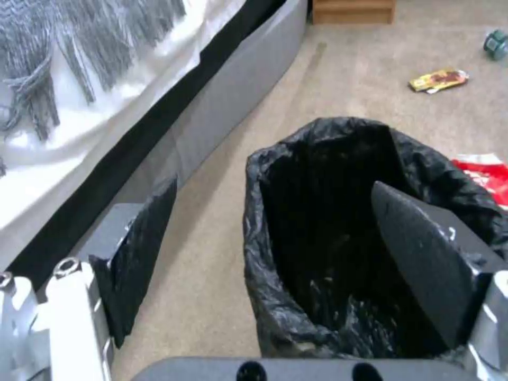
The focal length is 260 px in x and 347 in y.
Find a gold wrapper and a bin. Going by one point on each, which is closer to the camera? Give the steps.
Gold wrapper: pixel (438, 80), depth ≈ 88.5 cm
Bin: pixel (328, 221), depth ≈ 42.4 cm
Compare the depths: 42.4 < 88.5
Closer to the camera: bin
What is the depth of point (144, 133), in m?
0.507
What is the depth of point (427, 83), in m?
0.885
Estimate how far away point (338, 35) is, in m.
1.266
